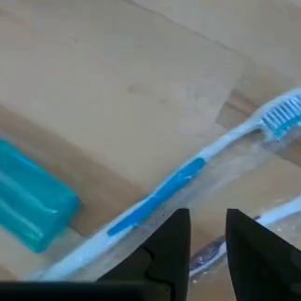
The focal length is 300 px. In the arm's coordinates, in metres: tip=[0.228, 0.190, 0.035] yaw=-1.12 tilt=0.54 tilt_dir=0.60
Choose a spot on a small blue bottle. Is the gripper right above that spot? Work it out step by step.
Small blue bottle: at (2, 182)
Spot straight below the gripper: (208, 220)
Error right in the picture ~ -0.102 m
Error up in the picture ~ 0.019 m
Picture right, in the arm's axes = (cos(yaw), sin(yaw)) = (cos(-1.12), sin(-1.12)) = (0.436, -0.900)
Picture up, in the arm's axes = (-sin(yaw), cos(yaw)) = (0.900, 0.436)
Move = error right * picture right + error up * picture up = -0.102 * (0.436, -0.900) + 0.019 * (0.900, 0.436) = (-0.027, 0.100) m
Goal = tip + move = (0.228, 0.190) + (-0.027, 0.100) = (0.201, 0.290) m
Distance to move = sqrt((-0.027)**2 + 0.100**2) = 0.104 m
Lined up (within 0.02 m)? 0.104 >= 0.02, so no
